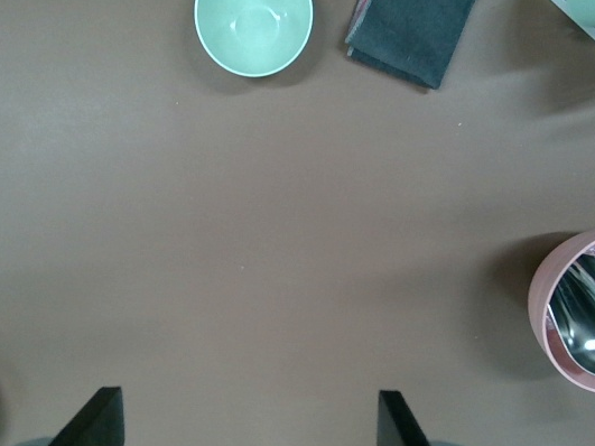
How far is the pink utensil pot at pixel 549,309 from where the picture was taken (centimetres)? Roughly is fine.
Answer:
about 51 cm
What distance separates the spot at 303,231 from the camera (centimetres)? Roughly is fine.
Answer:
about 54 cm
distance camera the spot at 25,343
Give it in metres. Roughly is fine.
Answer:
about 0.56 m
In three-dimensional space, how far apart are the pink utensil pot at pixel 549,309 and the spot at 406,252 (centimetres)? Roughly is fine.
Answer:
about 18 cm
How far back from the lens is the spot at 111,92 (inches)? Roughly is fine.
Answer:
about 20 in
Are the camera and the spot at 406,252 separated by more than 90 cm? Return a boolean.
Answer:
false
